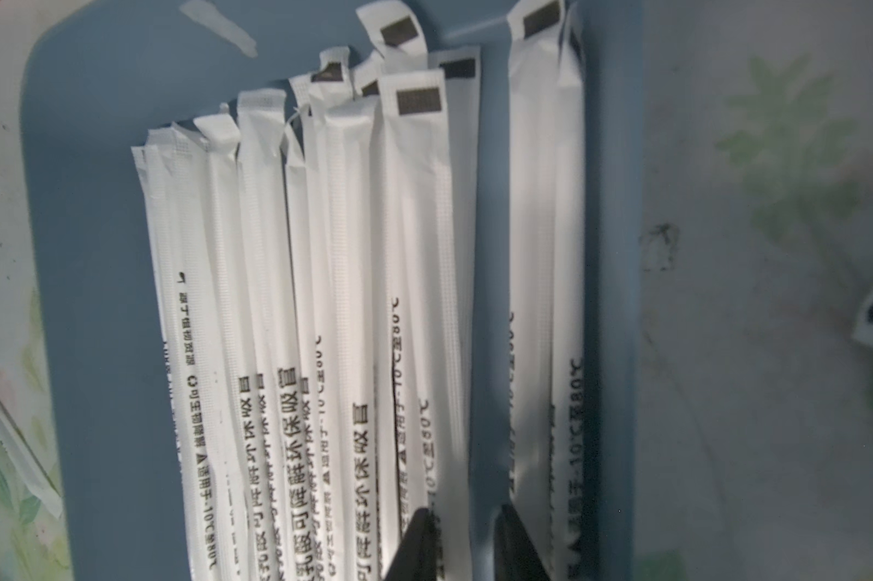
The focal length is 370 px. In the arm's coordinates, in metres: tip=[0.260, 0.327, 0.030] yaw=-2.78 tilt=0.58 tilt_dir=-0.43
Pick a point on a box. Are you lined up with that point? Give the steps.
Box: at (96, 312)
Where the gripper would land: (465, 508)
Gap right in the picture ≈ -0.136 m
Gap up in the picture ≈ 0.046 m
Picture right, in the arm's axes = (cos(yaw), sin(yaw)) = (cos(-2.78), sin(-2.78)) = (-0.935, -0.354)
Picture up, in the arm's axes = (-sin(yaw), cos(yaw)) = (0.354, -0.935)
Move = gap right * picture right + gap up * picture up = -0.136 * (-0.935, -0.354) + 0.046 * (0.354, -0.935) = (0.143, 0.005) m
New position = tip + move = (0.260, 0.327) + (0.143, 0.005) = (0.403, 0.332) m
Length of the move = sqrt(0.143^2 + 0.005^2) = 0.143 m
Lined up (within 0.02 m)? 0.143 >= 0.02, so no
